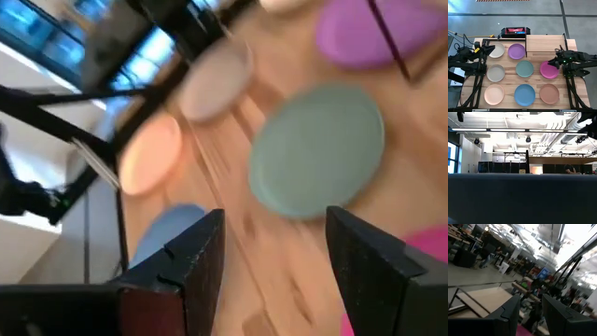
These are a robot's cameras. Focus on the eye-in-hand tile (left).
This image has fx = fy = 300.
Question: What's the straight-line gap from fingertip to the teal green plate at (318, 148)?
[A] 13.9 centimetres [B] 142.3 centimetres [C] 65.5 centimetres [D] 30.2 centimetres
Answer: D

